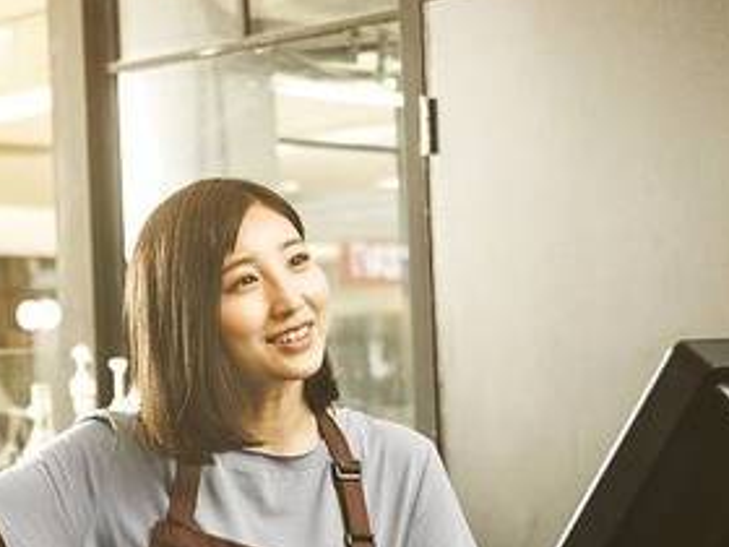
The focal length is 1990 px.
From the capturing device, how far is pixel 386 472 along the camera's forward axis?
103 inches

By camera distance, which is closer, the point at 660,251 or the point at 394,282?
the point at 660,251

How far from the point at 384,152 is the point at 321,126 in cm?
35

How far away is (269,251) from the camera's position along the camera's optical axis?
2.59 m

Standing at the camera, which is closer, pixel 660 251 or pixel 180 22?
pixel 660 251

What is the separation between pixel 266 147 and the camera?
4490 mm

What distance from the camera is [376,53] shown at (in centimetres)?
412

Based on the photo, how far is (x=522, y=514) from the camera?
3.74 m

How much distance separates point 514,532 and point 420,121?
0.82 meters

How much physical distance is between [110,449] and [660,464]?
3.94 feet

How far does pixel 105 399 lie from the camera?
15.2 ft

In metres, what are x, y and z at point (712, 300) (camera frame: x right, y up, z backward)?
(0.59, -0.05, -3.47)

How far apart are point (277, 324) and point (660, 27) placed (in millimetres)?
1250

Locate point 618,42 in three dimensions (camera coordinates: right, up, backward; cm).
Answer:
(45, 41, -360)

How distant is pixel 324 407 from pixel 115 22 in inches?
85.9

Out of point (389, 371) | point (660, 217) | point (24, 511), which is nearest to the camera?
point (24, 511)

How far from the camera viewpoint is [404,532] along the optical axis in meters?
2.59

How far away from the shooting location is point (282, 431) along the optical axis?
8.56 feet

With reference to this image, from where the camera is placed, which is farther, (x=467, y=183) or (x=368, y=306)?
(x=368, y=306)

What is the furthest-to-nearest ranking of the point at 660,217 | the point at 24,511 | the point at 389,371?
the point at 389,371 > the point at 660,217 > the point at 24,511

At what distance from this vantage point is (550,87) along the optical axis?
3703 mm

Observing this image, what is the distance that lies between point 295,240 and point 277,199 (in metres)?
0.10

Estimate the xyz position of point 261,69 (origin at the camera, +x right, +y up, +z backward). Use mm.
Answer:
(-227, 449, -4401)
